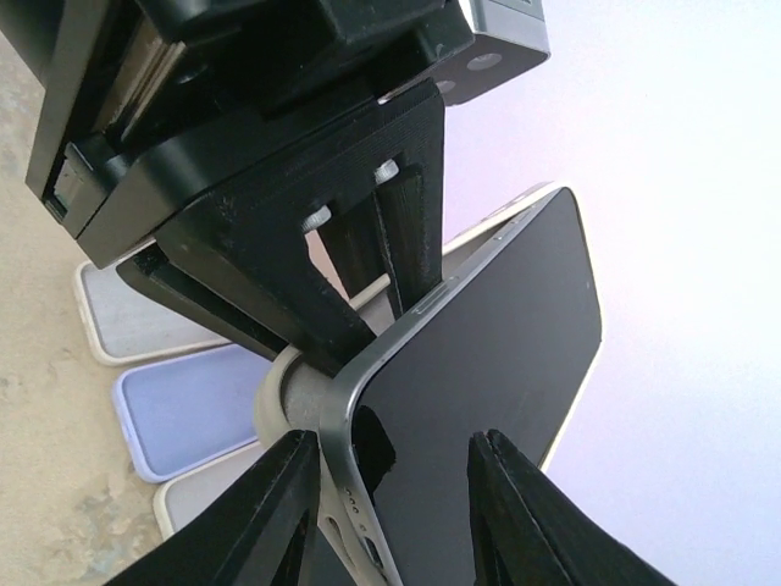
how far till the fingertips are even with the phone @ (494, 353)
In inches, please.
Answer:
Approximately 1.3 inches.
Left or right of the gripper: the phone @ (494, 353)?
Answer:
Pretty sure it's right.
